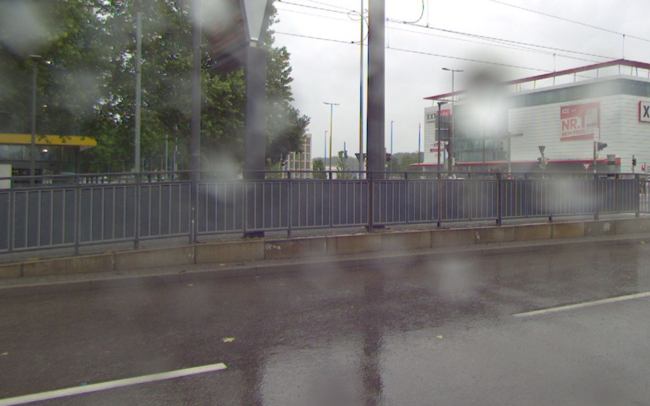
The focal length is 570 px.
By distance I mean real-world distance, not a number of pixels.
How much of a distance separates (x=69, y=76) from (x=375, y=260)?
89.2 ft

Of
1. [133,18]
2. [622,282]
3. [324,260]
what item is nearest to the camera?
[133,18]

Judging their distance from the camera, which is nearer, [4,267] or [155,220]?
[4,267]

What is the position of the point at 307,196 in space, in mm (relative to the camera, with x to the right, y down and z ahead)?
(-256, -90, 8767)

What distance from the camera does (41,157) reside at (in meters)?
51.3

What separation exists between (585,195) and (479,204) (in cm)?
311

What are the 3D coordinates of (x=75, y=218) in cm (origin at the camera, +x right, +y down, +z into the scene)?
(-309, 17, 735)

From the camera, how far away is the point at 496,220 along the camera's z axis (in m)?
10.5

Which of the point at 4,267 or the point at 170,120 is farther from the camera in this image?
the point at 170,120

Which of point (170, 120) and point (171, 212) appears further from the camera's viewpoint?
point (170, 120)

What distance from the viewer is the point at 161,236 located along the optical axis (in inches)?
319

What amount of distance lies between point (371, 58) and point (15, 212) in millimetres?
5752

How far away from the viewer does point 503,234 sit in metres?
10.5

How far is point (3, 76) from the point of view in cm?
3131

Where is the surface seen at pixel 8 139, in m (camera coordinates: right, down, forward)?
(-27.35, -5.38, 51.23)

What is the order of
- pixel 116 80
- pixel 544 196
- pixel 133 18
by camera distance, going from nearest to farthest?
pixel 133 18 < pixel 544 196 < pixel 116 80

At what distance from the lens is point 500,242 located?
9.96 metres

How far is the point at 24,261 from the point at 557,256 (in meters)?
9.22

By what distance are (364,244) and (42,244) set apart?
447cm

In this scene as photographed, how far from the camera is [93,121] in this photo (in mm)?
36881

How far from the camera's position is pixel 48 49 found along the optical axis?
29806 mm

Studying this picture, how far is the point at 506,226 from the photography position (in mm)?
10554

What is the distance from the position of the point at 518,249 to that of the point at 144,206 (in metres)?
6.27
